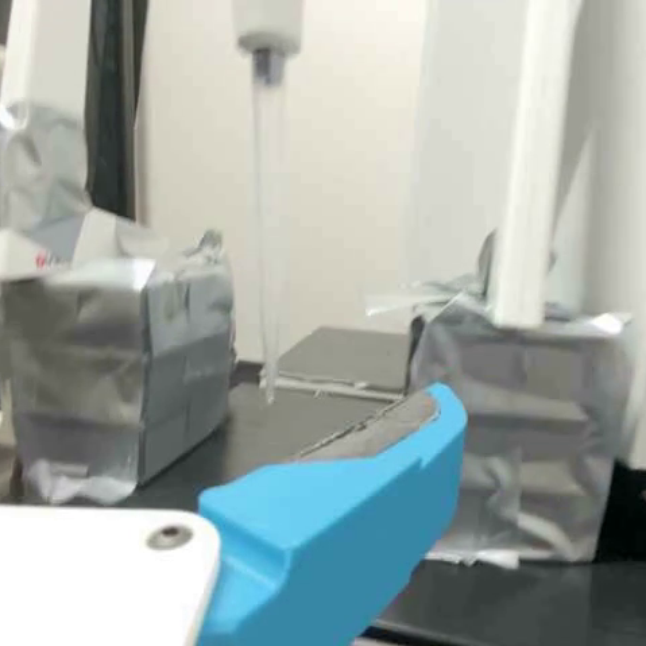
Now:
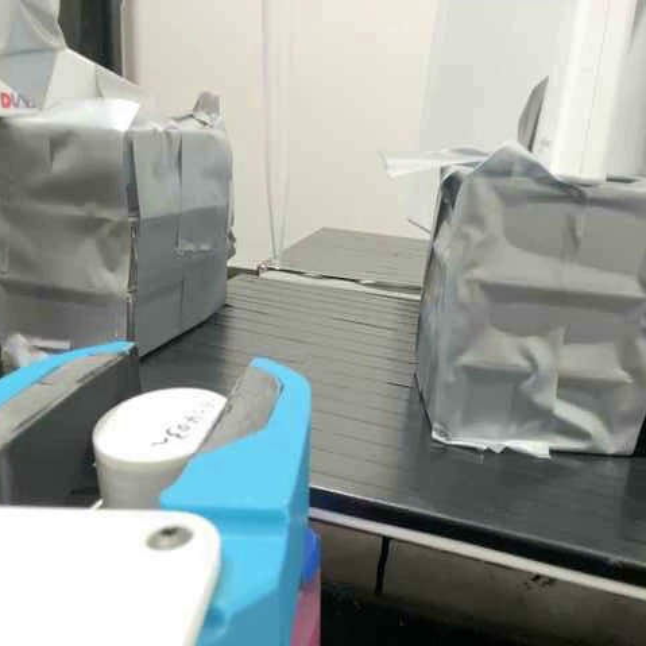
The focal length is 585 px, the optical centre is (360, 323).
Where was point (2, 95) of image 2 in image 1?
[37, 258]
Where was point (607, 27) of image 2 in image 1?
[532, 206]
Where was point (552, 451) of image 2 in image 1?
[520, 560]
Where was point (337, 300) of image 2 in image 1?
[331, 406]
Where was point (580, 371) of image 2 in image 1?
[539, 486]
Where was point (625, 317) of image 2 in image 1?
[572, 438]
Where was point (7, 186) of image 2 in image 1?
[38, 333]
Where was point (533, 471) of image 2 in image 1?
[503, 583]
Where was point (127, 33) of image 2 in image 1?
[139, 151]
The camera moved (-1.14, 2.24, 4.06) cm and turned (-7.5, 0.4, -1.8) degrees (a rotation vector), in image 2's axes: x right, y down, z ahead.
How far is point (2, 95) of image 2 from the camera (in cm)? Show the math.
In image 1: (37, 258)
Lens distortion: small
With the camera's turn undone = (37, 258) rotated by (7.5, -0.4, 1.8) degrees = (27, 168)
Disparity in y = 168 - 95 = 73 px
Pixels from centre = 168 - 323 = -155 px
Depth = (focal length × move down - pixels from centre × move ahead) / disparity = (585 × 2.24 - (-155) × 4.06) / 73 = (1310.4 - (-629.3)) / 73 = 1939.7 / 73 = 26.6 cm
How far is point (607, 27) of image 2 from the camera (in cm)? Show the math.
In image 1: (532, 206)
Lens distortion: small
With the camera's turn undone = (532, 206) rotated by (7.5, -0.4, 1.8) degrees = (538, 130)
Disparity in y = 130 - 27 = 103 px
Pixels from centre = 130 - 323 = -193 px
Depth = (focal length × move down - pixels from centre × move ahead) / disparity = (585 × 2.24 - (-193) × 4.06) / 103 = (1310.4 - (-783.58)) / 103 = 2093.98 / 103 = 20.3 cm
